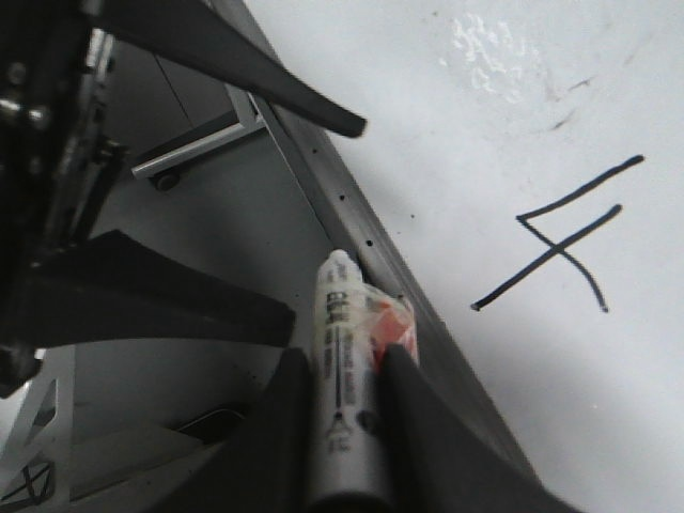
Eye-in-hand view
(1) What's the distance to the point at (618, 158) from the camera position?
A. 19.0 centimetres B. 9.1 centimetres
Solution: A
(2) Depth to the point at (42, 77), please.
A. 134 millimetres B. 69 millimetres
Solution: A
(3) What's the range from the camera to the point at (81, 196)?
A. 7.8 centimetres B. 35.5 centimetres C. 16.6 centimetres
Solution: C
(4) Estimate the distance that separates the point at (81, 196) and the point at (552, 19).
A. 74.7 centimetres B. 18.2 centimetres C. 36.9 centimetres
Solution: B
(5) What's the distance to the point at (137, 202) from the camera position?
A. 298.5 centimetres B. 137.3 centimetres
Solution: B
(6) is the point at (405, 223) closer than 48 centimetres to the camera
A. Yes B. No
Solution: A
